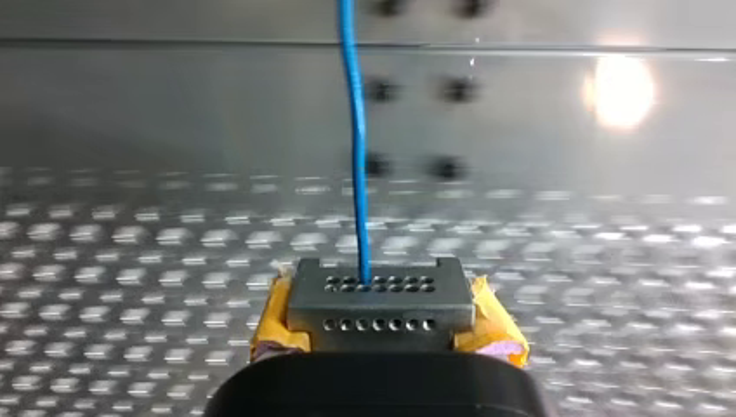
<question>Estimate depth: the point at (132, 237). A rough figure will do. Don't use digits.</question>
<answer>Twenty-three centimetres</answer>
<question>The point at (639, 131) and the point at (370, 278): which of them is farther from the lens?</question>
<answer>The point at (639, 131)</answer>
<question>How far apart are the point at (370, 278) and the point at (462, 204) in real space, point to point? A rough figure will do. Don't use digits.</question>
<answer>Ten centimetres</answer>
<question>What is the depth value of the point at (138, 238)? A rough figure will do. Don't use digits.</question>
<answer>Twenty-three centimetres</answer>
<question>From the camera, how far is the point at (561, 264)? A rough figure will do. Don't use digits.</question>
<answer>Twenty-two centimetres</answer>
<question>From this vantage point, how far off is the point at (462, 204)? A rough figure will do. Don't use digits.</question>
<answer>Twenty-two centimetres</answer>
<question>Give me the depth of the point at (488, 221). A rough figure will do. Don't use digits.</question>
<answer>Twenty-two centimetres</answer>
